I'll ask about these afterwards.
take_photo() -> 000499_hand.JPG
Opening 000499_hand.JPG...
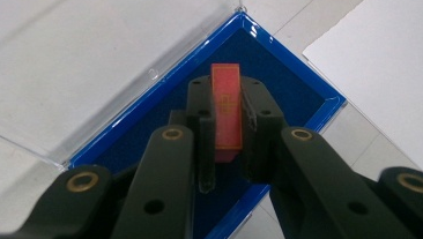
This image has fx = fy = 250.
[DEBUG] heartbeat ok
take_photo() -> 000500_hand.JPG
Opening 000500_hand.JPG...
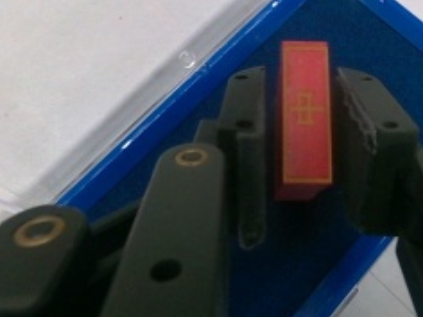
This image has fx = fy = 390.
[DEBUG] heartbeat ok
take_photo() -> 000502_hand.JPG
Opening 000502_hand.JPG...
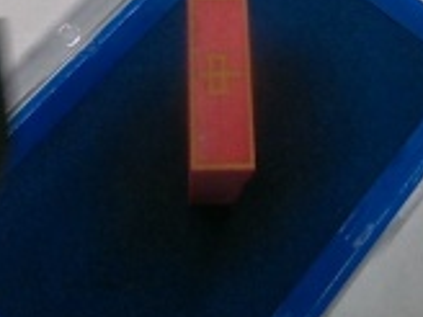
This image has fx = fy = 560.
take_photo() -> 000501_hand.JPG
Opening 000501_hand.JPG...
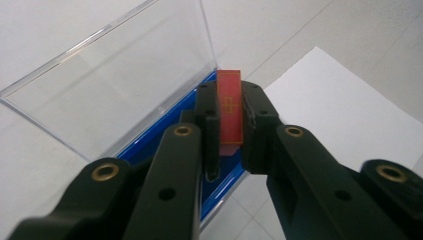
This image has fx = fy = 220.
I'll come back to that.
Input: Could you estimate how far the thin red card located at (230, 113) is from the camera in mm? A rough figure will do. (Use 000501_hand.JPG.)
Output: About 105 millimeters
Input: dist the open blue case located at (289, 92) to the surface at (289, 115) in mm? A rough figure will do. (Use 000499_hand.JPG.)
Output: About 14 millimeters
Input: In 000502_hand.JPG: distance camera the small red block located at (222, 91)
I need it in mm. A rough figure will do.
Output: About 96 millimeters
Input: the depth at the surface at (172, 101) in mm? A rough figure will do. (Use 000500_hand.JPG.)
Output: About 127 millimeters
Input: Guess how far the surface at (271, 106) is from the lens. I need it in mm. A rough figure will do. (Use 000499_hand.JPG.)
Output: About 90 millimeters
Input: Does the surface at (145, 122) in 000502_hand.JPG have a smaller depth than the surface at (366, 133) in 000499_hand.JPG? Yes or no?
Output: Yes
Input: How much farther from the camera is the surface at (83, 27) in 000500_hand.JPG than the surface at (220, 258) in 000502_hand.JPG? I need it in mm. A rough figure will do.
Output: 27 millimeters
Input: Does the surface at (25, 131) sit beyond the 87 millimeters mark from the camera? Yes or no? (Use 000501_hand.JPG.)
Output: Yes
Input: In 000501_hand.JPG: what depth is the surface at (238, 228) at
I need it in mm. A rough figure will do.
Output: About 172 millimeters
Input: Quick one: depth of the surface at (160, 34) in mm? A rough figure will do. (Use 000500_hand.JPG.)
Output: About 151 millimeters
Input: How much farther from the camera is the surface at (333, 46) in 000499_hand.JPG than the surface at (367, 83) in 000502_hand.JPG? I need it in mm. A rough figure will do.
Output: 31 millimeters
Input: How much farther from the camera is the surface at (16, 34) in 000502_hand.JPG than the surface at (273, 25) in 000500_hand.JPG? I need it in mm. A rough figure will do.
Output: 22 millimeters
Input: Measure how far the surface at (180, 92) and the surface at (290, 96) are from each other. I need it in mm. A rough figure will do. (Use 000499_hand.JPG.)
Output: About 62 millimeters
